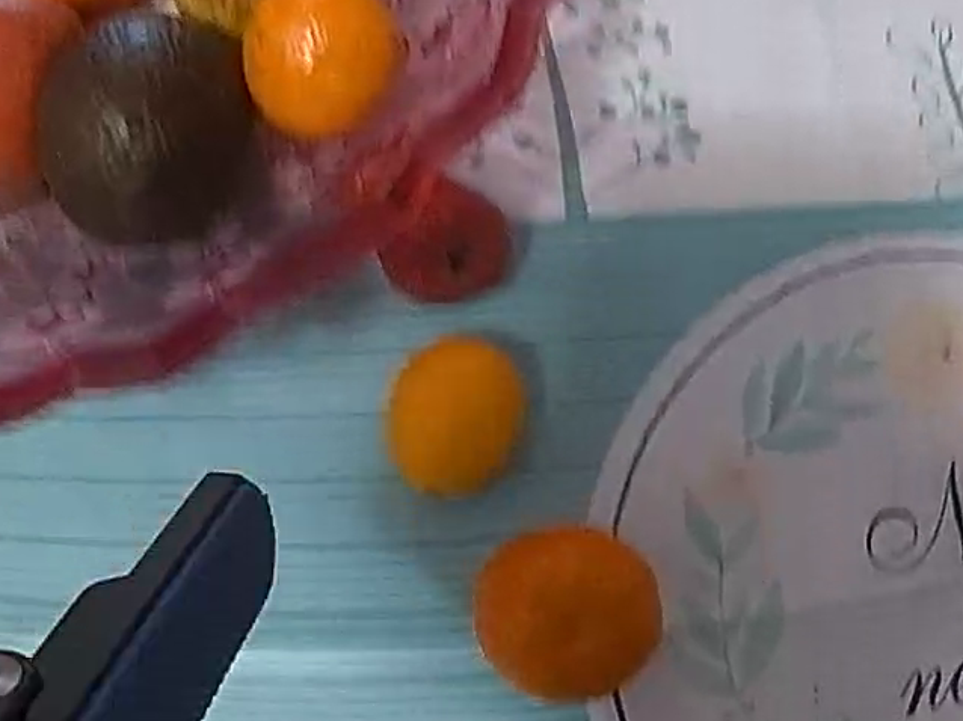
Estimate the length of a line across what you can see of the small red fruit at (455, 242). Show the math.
Real span ~ 3.1 cm
Edge pixels: (423, 302), (482, 194)
Apparent span = sqrt((482 - 423)**2 + (302 - 194)**2) = 123 px
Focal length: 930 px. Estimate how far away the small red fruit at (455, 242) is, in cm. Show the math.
Distance from the camera = focal length * real span / apparent span = 930 * 3.1 / 123 = 23.4 cm
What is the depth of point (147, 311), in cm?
18.3
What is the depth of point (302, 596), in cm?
20.4
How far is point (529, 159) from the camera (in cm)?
26.7
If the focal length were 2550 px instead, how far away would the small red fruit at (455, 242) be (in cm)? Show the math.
Distance from the camera = focal length * real span / apparent span = 2550 * 3.1 / 123 = 64.3 cm
